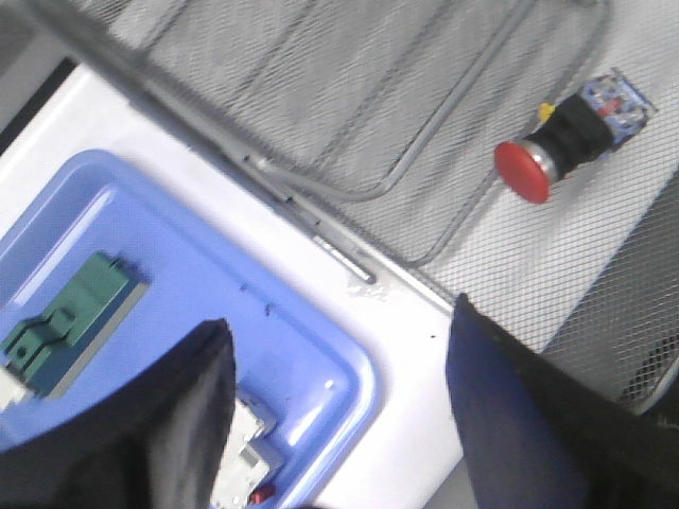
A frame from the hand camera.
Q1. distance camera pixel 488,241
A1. 390 mm.

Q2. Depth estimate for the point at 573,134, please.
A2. 271 mm.

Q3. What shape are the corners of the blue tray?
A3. Rounded

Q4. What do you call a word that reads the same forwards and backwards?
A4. A word that reads the same in both directions is called a palindrome.

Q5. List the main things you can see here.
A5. Blue tray, mesh rack, green object, white object, red and black item, gripper fingers

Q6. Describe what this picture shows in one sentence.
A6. Two dark gripper fingers reach over a white surface between a blue tray holding a few objects and a grey mesh rack with a red and black item in it.

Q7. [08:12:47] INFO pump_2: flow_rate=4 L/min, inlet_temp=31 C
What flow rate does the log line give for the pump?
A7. 4 L/min

